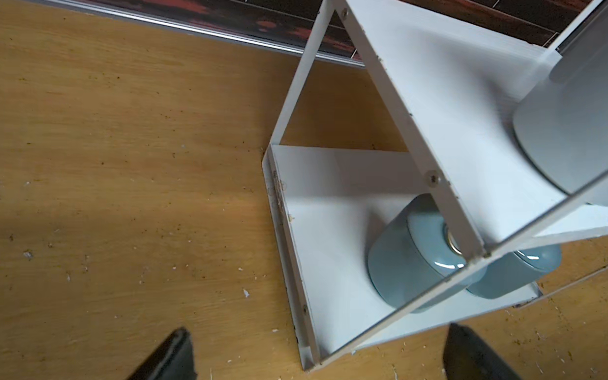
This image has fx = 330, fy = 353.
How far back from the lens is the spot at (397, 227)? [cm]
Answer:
About 26.2 cm
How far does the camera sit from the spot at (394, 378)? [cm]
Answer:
About 30.8 cm
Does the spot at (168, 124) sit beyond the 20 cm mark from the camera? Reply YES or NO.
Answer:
YES
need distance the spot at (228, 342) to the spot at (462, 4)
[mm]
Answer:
About 610 mm
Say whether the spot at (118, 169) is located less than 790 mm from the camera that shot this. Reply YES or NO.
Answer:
YES
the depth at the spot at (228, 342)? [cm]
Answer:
About 27.5 cm
